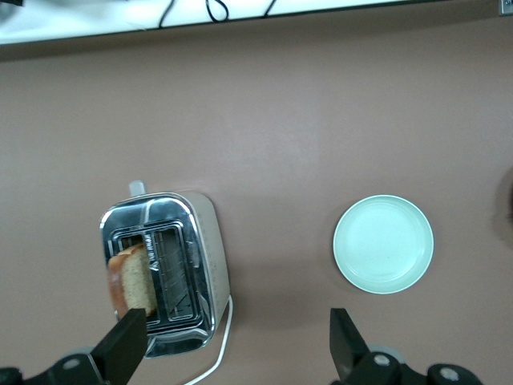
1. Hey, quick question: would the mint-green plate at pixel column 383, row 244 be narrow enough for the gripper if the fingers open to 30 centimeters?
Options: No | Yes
Yes
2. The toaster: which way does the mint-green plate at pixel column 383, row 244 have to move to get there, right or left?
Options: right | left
left
